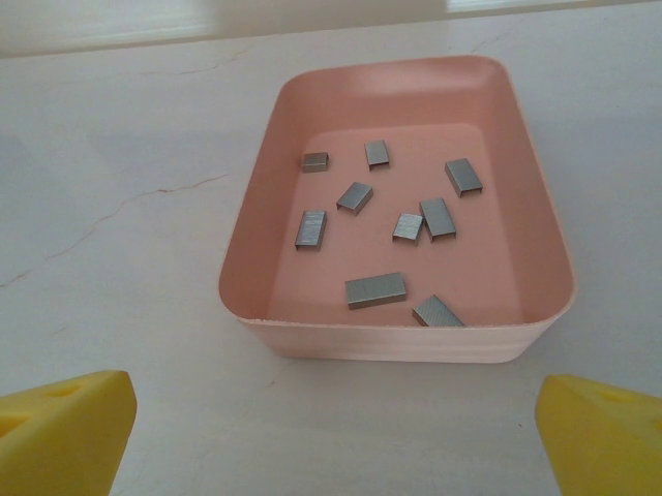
Prompt: Which way should I jog the tool to line it up with the pink tray near <393, 341>, left or right?
Response: Right

Prompt: How far off are the gripper fingertips from the staples near <375, 290>? I need it in centimetres.
Response: Approx. 10.0 centimetres

Prompt: Distance the end effector must still advance to come level with the pink tray near <393, 341>? I need it in centimetres.
Response: Approx. 5.1 centimetres

